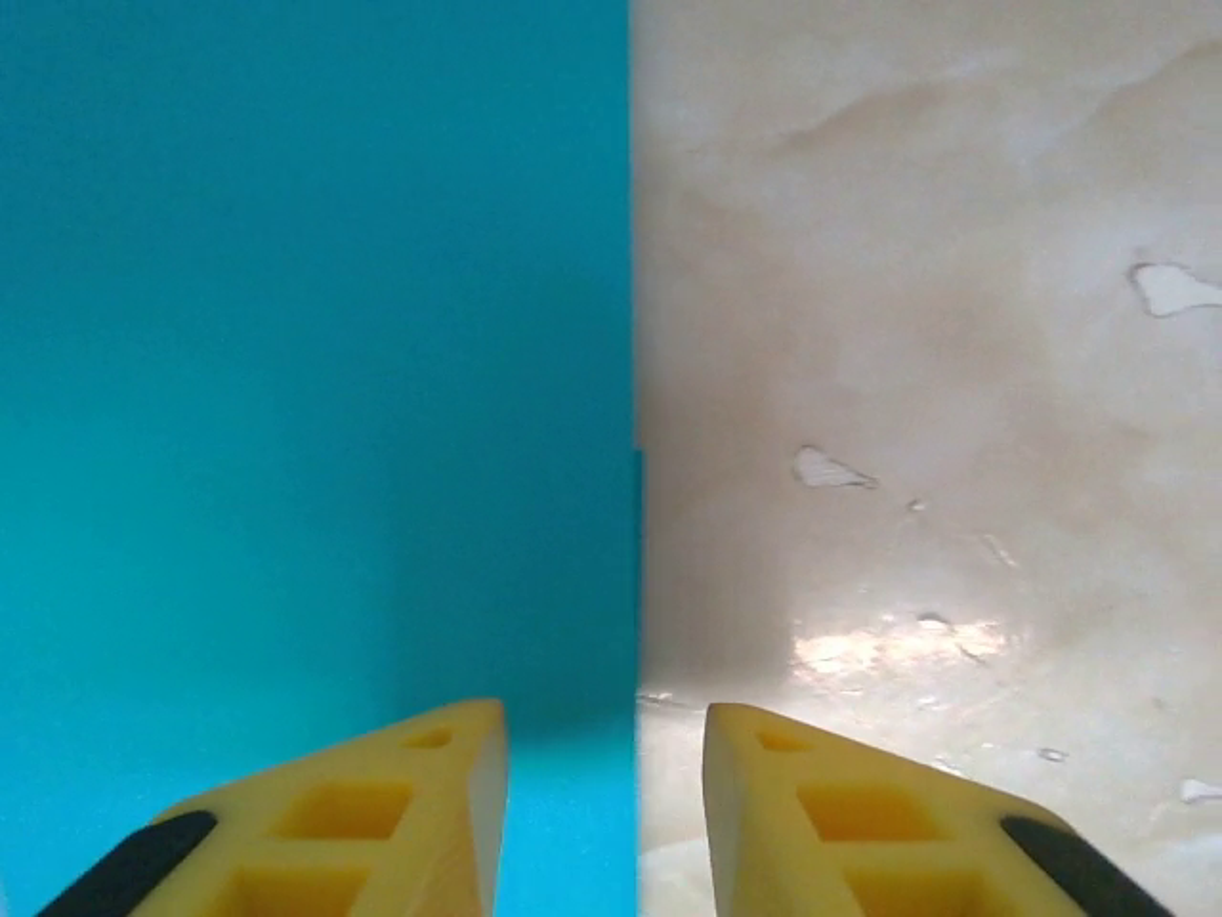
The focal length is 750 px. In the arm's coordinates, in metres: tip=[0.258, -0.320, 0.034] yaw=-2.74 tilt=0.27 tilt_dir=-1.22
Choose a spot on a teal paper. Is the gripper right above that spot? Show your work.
Teal paper: at (319, 472)
Going straight down, the gripper lands at: (603, 668)
Gap right in the picture ~ -0.041 m
Gap up in the picture ~ 0.029 m
Picture right, in the arm's axes = (cos(yaw), sin(yaw)) = (cos(-2.74), sin(-2.74)) = (-0.920, -0.391)
Picture up, in the arm's axes = (-sin(yaw), cos(yaw)) = (0.391, -0.920)
Move = gap right * picture right + gap up * picture up = -0.041 * (-0.920, -0.391) + 0.029 * (0.391, -0.920) = (0.049, -0.011) m
Target = tip + move = (0.258, -0.320) + (0.049, -0.011) = (0.307, -0.331) m
Distance to move = sqrt(0.049**2 + (-0.011)**2) = 0.050 m
Lined up (within 0.02 m)? 0.050 >= 0.02, so no
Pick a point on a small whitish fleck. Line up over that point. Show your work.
Small whitish fleck: at (816, 469)
Going straight down, the gripper lands at: (603, 668)
Gap right in the picture ~ 0.030 m
Gap up in the picture ~ 0.031 m
Picture right, in the arm's axes = (cos(yaw), sin(yaw)) = (cos(-2.74), sin(-2.74)) = (-0.920, -0.391)
Picture up, in the arm's axes = (-sin(yaw), cos(yaw)) = (0.391, -0.920)
Move = gap right * picture right + gap up * picture up = 0.030 * (-0.920, -0.391) + 0.031 * (0.391, -0.920) = (-0.015, -0.040) m
Target = tip + move = (0.258, -0.320) + (-0.015, -0.040) = (0.243, -0.360) m
Distance to move = sqrt((-0.015)**2 + (-0.040)**2) = 0.043 m
Lined up before moving (within 0.02 m)? 0.043 >= 0.02, so no
